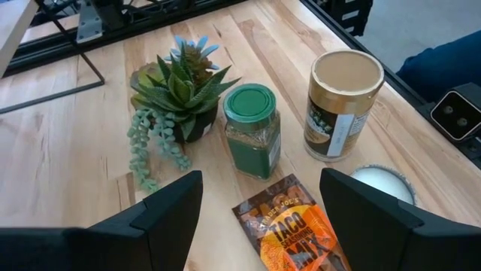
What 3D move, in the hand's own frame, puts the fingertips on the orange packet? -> right by 3.7 centimeters, down by 11.0 centimeters and forward by 10.2 centimeters
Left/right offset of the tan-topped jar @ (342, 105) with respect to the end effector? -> right by 7.2 centimeters
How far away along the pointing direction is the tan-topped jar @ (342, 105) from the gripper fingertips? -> 10.2 centimeters
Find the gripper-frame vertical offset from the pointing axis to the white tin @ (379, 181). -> down by 6.2 centimeters
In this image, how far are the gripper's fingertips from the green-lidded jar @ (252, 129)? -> 10.0 centimeters
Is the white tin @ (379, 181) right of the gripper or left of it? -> right
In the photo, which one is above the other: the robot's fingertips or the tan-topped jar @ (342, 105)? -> the tan-topped jar @ (342, 105)
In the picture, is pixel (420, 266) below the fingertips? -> yes
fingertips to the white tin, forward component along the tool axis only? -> 10.5 centimeters
